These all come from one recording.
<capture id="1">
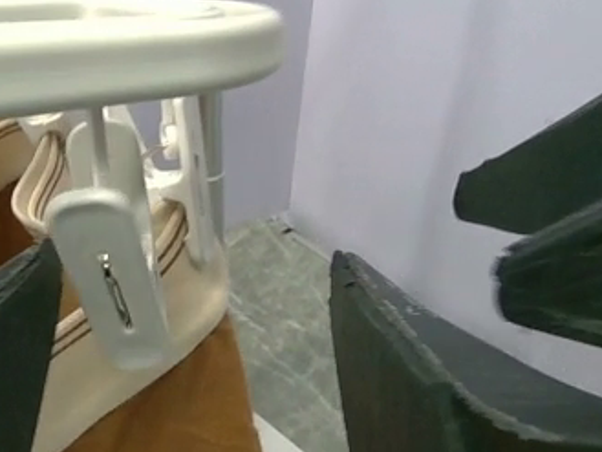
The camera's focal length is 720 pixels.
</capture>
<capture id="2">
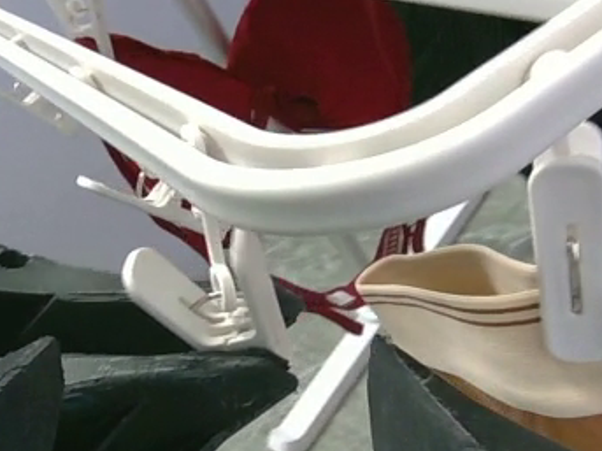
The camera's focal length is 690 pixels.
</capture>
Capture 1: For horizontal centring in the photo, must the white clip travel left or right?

right

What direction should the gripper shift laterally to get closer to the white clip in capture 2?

right

